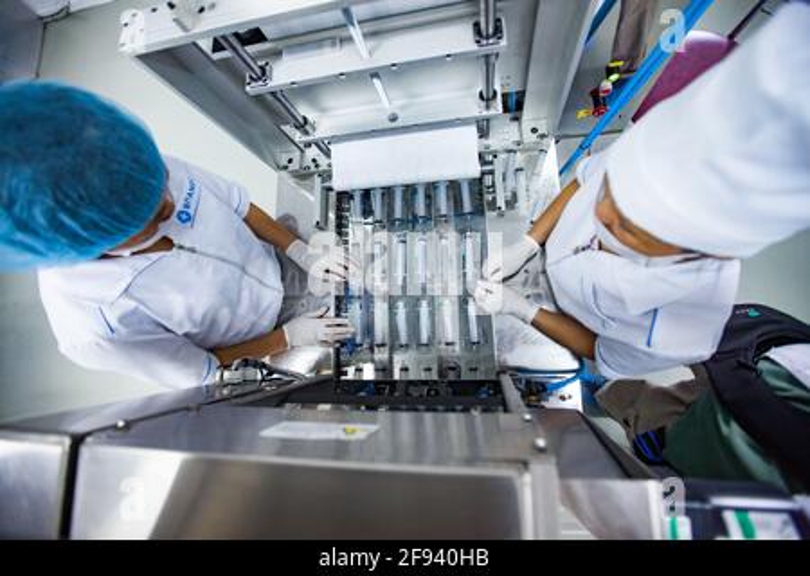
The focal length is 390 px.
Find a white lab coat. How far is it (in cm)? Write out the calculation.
Pixel: (171, 290)
Opposite edges: (65, 355), (258, 240)
Apparent size = √((258 − 65)² + (355 − 240)²) = 225 px
Real size ≈ 42.0 cm
Distance = focal length × real size ÷ apparent size = 390 × 42.0 ÷ 225 = 72.8 cm
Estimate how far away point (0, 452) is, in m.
0.408
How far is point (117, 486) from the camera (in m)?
0.389
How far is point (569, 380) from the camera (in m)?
0.872
